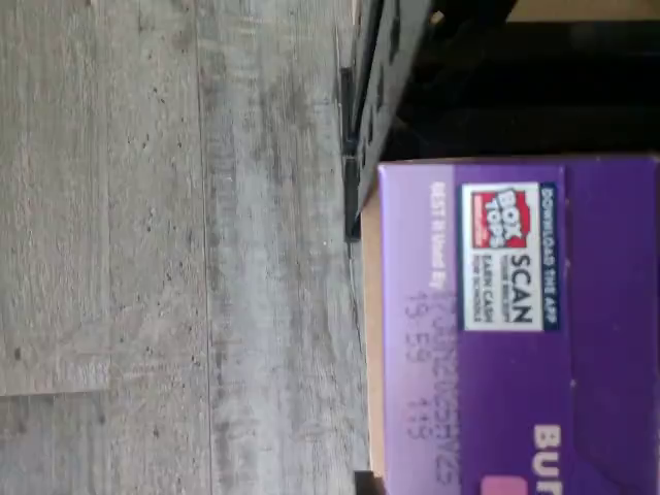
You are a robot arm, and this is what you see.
Q1. Is the spot at pixel (256, 146) further away from the camera than the spot at pixel (448, 92)? Yes or no?
A1. Yes

Q2. How far does the spot at pixel (4, 140) lie from the point of view of this shot in cm? Round it.
A2. Its depth is about 38 centimetres.

Q3. Tell me the distance between the camera and the spot at pixel (118, 213). Use cm. Round it.
A3. 37 centimetres from the camera.

Q4. Tell me the distance from the viewpoint to the spot at pixel (249, 228). Use cm. Round it.
A4. Maybe 38 centimetres.

Q5. depth from camera for the spot at pixel (278, 23)
Use cm. Round it.
A5. Its depth is about 39 centimetres.

Q6. Length of the straight line joining the spot at pixel (256, 146) and the spot at pixel (448, 92) in cm? Round it.
A6. Looks like 17 centimetres.

